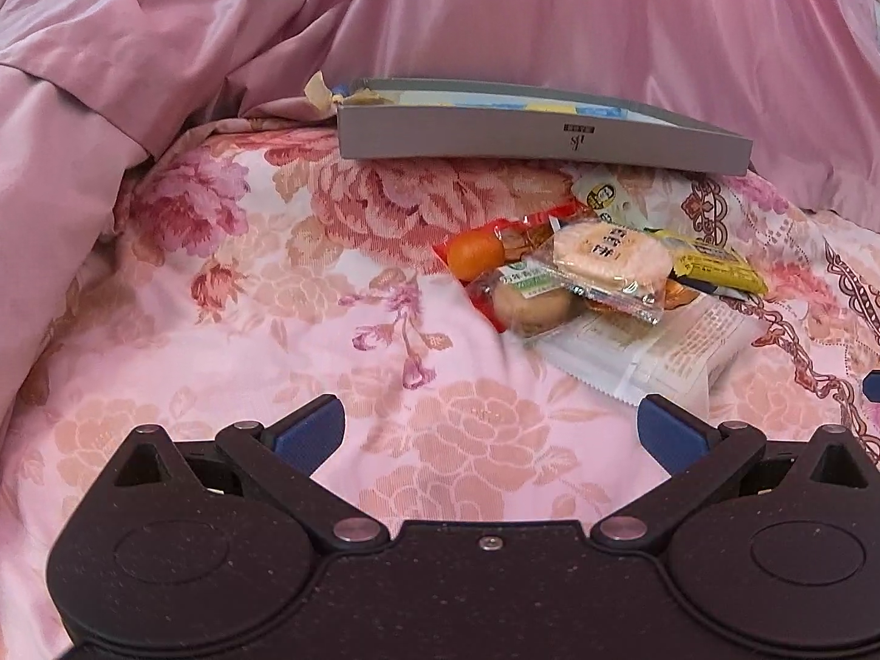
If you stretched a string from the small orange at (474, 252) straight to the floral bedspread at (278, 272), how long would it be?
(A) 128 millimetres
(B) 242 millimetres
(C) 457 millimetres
(A) 128 millimetres
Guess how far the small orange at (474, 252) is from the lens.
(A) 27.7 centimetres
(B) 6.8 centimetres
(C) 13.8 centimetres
(A) 27.7 centimetres
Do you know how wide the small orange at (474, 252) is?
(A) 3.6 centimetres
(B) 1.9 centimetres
(A) 3.6 centimetres
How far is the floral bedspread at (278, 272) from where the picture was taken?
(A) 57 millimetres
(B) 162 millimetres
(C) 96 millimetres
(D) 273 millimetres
(D) 273 millimetres
